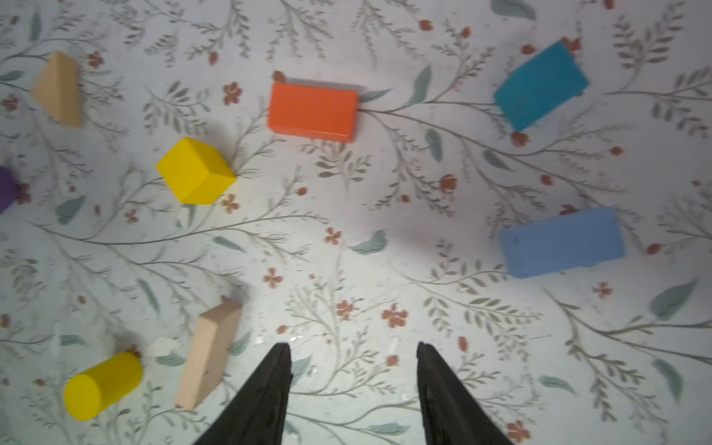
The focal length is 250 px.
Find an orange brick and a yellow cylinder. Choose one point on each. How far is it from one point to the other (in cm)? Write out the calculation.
Orange brick: pixel (310, 112), depth ≈ 16.9 cm
Yellow cylinder: pixel (95, 390), depth ≈ 17.1 cm
Difference across the image ≈ 23.2 cm
Depth difference = 17.1 − 16.9 = 0.2 cm
Straight-line distance = √(difference across the image² + depth difference²) = √(23.2² + 0.2²) = 23.2 cm
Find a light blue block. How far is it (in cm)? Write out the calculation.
Location: (574, 240)
Opposite edges: (555, 217), (567, 269)
Apparent size = √((567 − 555)² + (269 − 217)²) = 53 px
Actual size ≈ 3.0 cm
Distance = focal length × actual size ÷ apparent size = 250 × 3.0 ÷ 53 = 14.2 cm
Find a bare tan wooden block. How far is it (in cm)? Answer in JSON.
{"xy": [216, 325], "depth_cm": 16.2}
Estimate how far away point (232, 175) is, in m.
0.187
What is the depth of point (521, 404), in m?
0.164
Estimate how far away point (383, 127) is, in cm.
17.7
